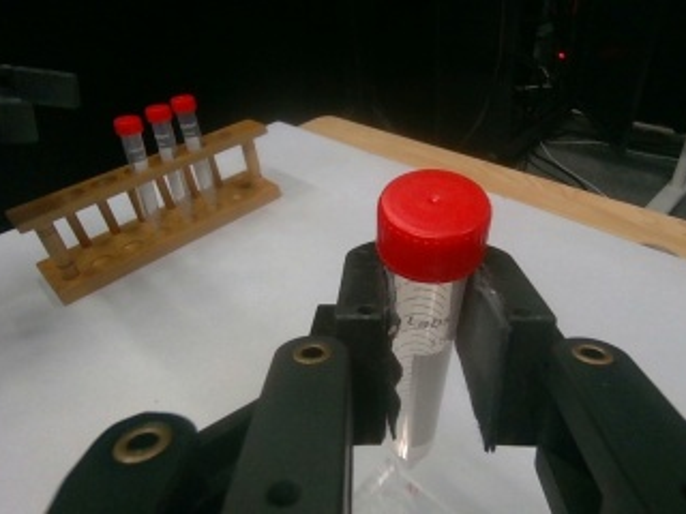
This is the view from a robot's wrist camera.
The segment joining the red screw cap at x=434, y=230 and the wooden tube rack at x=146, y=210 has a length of 45.7cm.
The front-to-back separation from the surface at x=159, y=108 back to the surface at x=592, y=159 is 136.3cm.
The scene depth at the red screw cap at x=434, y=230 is 6.9cm.
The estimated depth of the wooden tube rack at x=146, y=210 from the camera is 47.5cm.
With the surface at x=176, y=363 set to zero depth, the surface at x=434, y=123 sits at 136.1cm.
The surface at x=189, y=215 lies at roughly 50.4cm from the camera.
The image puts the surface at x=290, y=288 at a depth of 41.4cm.
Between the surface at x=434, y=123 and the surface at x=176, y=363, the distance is 155.2cm.
